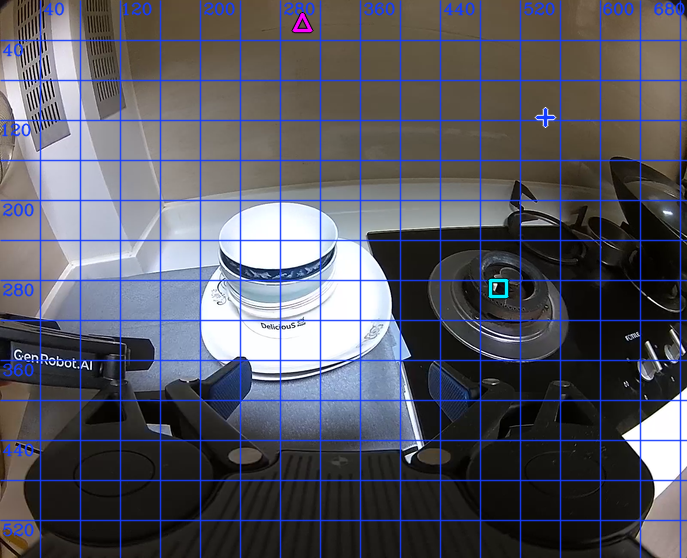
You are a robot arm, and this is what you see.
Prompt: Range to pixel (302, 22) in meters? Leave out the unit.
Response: 0.366

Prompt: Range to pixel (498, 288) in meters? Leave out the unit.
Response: 0.382

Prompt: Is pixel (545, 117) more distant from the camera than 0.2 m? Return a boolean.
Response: True

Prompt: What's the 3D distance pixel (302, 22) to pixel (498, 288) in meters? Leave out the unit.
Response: 0.486

